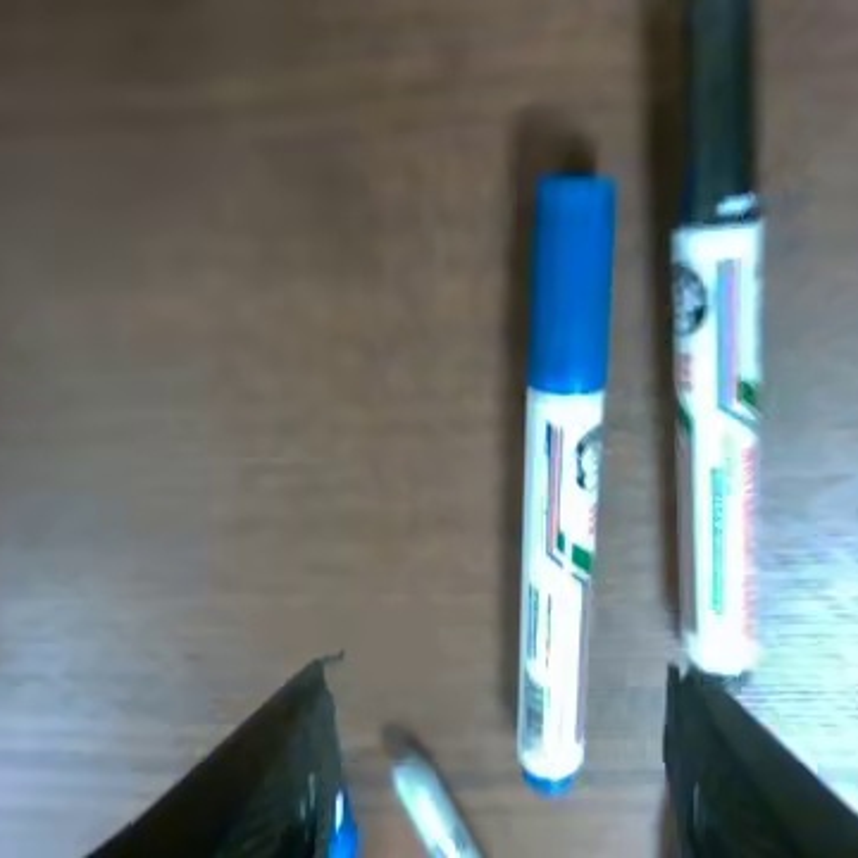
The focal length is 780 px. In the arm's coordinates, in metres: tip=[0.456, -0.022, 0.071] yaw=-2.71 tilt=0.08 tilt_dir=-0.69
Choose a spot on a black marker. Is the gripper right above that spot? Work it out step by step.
Black marker: pixel (716, 406)
Where the gripper would land: (517, 486)
Gap right in the picture ~ 0.037 m
Gap up in the picture ~ 0.020 m
Picture right, in the arm's axes = (cos(yaw), sin(yaw)) = (cos(-2.71), sin(-2.71)) = (-0.908, -0.418)
Picture up, in the arm's axes = (-sin(yaw), cos(yaw)) = (0.418, -0.908)
Move = gap right * picture right + gap up * picture up = 0.037 * (-0.908, -0.418) + 0.020 * (0.418, -0.908) = (-0.025, -0.034) m
New position = tip + move = (0.456, -0.022) + (-0.025, -0.034) = (0.431, -0.056) m
Distance to move = sqrt((-0.025)**2 + (-0.034)**2) = 0.042 m
Lined up (within 0.02 m)? 0.042 >= 0.02, so no
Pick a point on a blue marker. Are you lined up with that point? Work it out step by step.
Blue marker: pixel (561, 480)
Where the gripper would land: (517, 486)
Gap right in the picture ~ 0.008 m
Gap up in the picture ~ 0.003 m
Picture right, in the arm's axes = (cos(yaw), sin(yaw)) = (cos(-2.71), sin(-2.71)) = (-0.908, -0.418)
Picture up, in the arm's axes = (-sin(yaw), cos(yaw)) = (0.418, -0.908)
Move = gap right * picture right + gap up * picture up = 0.008 * (-0.908, -0.418) + 0.003 * (0.418, -0.908) = (-0.006, -0.006) m
New position = tip + move = (0.456, -0.022) + (-0.006, -0.006) = (0.450, -0.028) m
Distance to move = sqrt((-0.006)**2 + (-0.006)**2) = 0.008 m
Lined up (within 0.02 m)? 0.008 < 0.02, so yes
